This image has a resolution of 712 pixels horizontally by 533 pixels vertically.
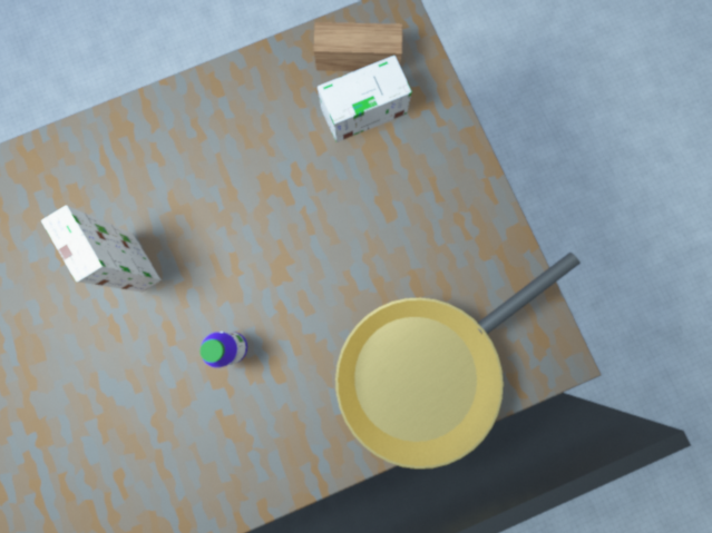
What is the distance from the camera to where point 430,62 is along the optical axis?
798 mm

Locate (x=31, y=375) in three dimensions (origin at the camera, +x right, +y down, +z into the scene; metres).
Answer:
(-0.498, 0.168, 0.737)

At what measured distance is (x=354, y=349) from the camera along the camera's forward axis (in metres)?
0.719

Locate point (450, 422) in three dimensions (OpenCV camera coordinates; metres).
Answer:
(0.142, 0.234, 0.721)

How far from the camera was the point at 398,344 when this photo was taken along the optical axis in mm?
736

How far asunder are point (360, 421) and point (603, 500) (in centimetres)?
119.8

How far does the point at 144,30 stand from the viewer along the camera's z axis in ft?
5.550

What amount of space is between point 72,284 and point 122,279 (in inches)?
6.25

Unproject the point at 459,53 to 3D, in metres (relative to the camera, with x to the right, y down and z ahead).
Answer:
(0.361, -0.742, 1.674)

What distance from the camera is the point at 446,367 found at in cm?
73.1

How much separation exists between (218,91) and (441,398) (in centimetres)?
60.9

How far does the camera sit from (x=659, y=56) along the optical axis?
1670mm

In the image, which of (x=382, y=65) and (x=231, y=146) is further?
(x=231, y=146)

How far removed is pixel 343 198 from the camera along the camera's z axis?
76.9 centimetres

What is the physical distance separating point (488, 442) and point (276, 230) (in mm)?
524

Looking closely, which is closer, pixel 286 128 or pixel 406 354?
pixel 406 354

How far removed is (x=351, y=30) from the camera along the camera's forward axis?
744mm

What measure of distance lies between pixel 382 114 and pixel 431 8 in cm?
118.8

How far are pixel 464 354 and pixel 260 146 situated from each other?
463 millimetres

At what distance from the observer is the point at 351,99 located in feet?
2.333
